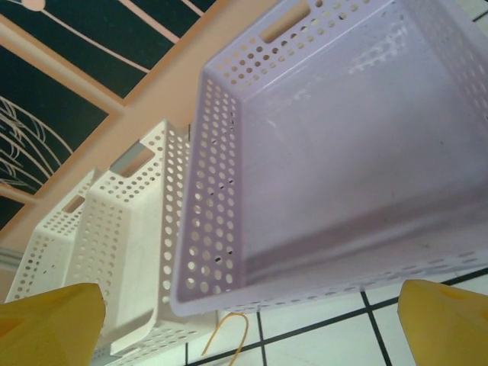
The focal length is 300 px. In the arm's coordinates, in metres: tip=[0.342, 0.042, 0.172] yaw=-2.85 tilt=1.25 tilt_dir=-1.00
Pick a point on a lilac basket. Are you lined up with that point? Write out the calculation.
Lilac basket: at (328, 152)
Where the gripper would land if it went straight down: (415, 361)
Error right in the image ≈ -0.015 m
Error up in the image ≈ 0.188 m
Image right, in the arm's axes = (cos(yaw), sin(yaw)) = (cos(-2.85), sin(-2.85)) = (-0.958, -0.287)
Image up, in the arm's axes = (-sin(yaw), cos(yaw)) = (0.287, -0.958)
Move = error right · image right + error up · image up = -0.015 · (-0.958, -0.287) + 0.188 · (0.287, -0.958) = (0.068, -0.176) m
Goal = tip + move = (0.342, 0.042) + (0.068, -0.176) = (0.410, -0.134) m
Length of the move = √(0.068² + (-0.176)²) = 0.189 m
Lined up (within 0.02 m)? 0.189 ≥ 0.02, so no
